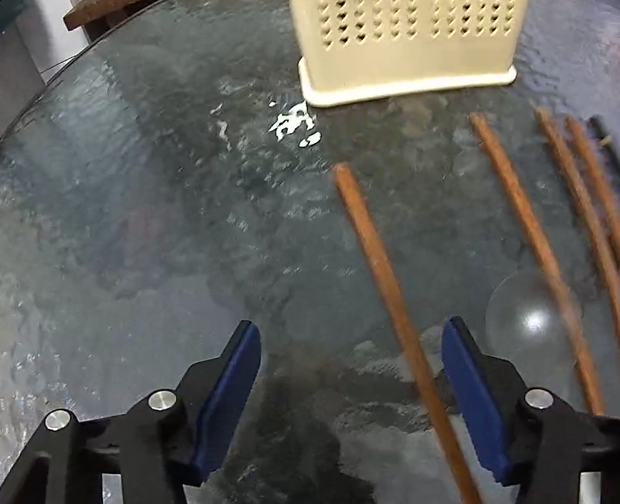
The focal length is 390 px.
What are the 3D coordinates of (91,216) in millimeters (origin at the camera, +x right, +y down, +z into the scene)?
(-127, -18, 196)

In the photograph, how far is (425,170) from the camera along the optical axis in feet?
0.56

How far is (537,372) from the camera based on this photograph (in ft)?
0.37

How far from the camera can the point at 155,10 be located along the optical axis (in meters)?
0.39

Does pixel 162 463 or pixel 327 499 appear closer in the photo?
pixel 162 463

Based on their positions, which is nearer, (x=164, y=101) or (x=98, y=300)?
(x=98, y=300)

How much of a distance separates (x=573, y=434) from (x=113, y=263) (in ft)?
0.63

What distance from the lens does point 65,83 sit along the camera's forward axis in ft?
1.05

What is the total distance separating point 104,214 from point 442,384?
189 millimetres

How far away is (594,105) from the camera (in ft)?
0.59

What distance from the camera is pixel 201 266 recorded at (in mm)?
164

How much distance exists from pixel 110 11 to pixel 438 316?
789 millimetres

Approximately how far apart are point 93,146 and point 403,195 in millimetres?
214

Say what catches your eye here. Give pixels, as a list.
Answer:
- round glass table [117, 206]

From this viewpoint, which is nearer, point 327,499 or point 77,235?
point 327,499

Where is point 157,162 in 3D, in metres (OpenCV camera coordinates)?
(-0.091, -0.051, 0.209)

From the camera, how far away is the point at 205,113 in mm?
227

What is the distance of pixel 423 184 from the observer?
0.17m
